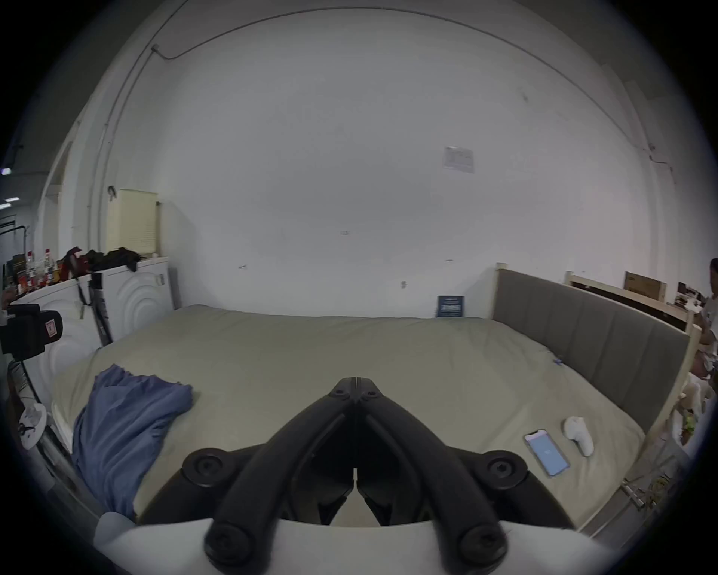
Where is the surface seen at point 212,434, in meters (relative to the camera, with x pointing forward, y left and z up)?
(0.326, 0.330, -0.329)

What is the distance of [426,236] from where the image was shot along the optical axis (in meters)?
1.145

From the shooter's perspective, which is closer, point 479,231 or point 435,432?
point 435,432

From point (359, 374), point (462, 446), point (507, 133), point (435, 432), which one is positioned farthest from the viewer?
point (507, 133)

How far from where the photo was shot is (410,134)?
102.2 centimetres

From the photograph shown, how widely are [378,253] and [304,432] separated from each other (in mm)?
1136

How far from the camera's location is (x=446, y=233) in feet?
3.738

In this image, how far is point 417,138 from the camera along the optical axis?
1026mm

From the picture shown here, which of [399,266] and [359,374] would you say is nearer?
[359,374]

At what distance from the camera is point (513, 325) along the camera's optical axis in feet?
2.968

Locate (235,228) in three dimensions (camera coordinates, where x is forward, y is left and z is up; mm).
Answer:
(1131, 755, 366)

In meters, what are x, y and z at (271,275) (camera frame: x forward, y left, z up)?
(1.190, 0.519, 0.073)

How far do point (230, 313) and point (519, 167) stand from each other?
2.107 meters

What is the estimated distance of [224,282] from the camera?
1200 mm

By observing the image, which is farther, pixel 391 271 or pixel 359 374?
pixel 391 271

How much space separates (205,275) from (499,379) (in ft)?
5.454

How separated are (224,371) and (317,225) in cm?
86.1

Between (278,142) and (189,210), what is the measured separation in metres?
0.766

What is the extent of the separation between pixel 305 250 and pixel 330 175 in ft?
1.479

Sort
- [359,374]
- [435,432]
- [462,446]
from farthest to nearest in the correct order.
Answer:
[359,374], [435,432], [462,446]

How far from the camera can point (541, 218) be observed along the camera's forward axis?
1.100 meters

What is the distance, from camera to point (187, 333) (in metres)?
0.771

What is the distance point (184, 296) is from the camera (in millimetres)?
1225
